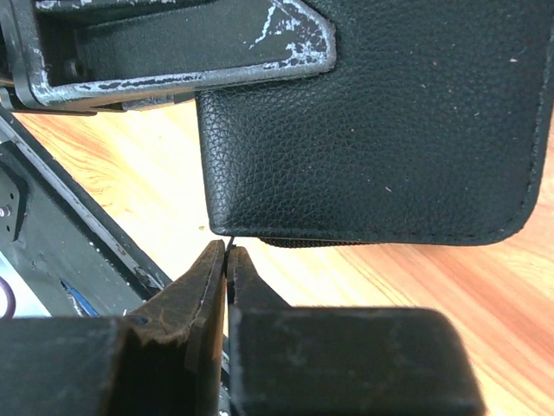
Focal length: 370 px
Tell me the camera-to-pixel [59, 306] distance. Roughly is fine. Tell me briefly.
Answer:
13 in or so.
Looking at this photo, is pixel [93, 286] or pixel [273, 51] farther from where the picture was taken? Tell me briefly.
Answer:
Pixel [93, 286] is farther.
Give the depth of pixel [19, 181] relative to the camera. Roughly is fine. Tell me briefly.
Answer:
Around 12 in.
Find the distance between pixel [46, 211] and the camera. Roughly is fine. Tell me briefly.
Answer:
The camera is 12 in from pixel [46, 211].
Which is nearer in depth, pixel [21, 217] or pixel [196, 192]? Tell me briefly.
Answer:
Pretty sure it's pixel [196, 192].
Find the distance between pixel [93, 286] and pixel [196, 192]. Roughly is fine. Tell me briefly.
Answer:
The distance is about 6 in.
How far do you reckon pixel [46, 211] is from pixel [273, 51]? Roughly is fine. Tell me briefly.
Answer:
I get 11 in.
